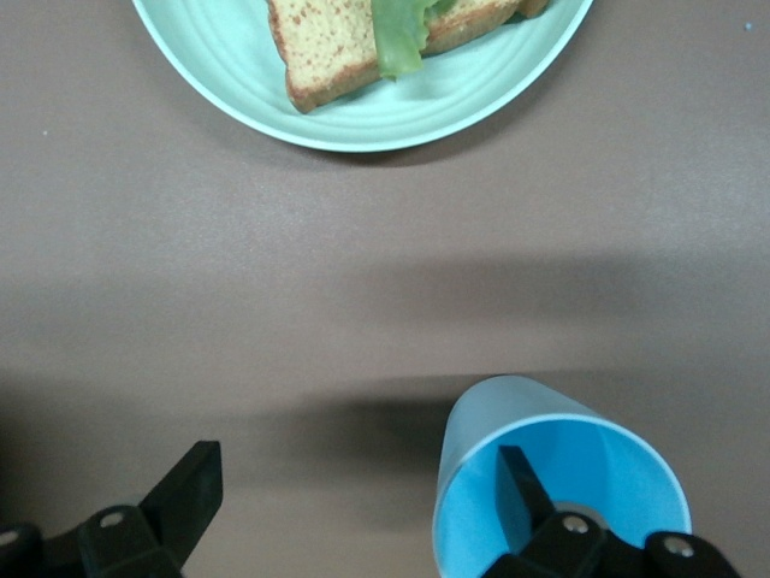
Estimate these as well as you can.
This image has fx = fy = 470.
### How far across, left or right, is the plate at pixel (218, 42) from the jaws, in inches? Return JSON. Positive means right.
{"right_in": -2.5}

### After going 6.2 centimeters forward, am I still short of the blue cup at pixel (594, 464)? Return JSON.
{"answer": false}

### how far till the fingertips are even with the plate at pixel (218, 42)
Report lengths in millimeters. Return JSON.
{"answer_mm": 52}

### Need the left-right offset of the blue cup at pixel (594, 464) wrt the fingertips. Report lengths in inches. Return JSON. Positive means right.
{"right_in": 3.7}

